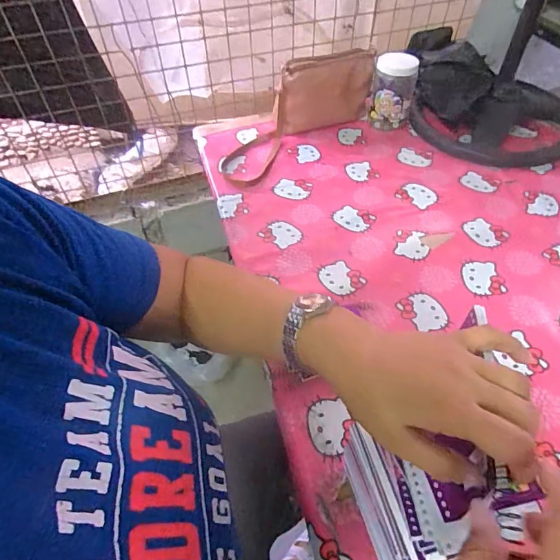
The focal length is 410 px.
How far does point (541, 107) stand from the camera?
41.16 inches

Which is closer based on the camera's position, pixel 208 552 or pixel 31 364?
pixel 31 364

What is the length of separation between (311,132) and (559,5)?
0.716m

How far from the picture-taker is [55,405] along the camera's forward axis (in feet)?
0.763

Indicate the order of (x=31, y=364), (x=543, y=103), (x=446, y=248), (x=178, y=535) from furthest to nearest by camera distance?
(x=543, y=103), (x=446, y=248), (x=178, y=535), (x=31, y=364)

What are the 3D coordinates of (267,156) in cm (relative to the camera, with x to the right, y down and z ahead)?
(-3.1, -30.0, 100.1)

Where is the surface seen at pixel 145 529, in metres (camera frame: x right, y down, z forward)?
(-0.080, 0.148, 0.244)

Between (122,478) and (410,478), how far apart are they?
20.7 cm

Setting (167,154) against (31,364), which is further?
(167,154)

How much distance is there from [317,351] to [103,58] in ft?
3.078

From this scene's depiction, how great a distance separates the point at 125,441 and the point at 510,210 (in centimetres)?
86.6

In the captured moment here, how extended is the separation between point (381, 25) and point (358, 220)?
58.8 centimetres

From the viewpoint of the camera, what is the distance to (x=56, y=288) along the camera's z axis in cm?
26.3

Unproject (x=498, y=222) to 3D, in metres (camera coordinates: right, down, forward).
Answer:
(0.439, -0.116, 0.827)

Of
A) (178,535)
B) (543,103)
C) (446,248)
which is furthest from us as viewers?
(543,103)

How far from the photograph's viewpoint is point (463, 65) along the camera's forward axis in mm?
1013

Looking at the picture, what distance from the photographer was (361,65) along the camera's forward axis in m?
0.989

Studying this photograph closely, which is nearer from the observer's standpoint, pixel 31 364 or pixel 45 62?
pixel 31 364

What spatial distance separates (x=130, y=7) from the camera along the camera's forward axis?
86.3cm

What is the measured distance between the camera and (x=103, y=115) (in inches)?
39.77

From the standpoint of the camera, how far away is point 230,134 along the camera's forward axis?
1.063m

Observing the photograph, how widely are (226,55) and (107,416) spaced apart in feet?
3.230

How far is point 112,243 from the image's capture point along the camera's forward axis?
0.338 meters
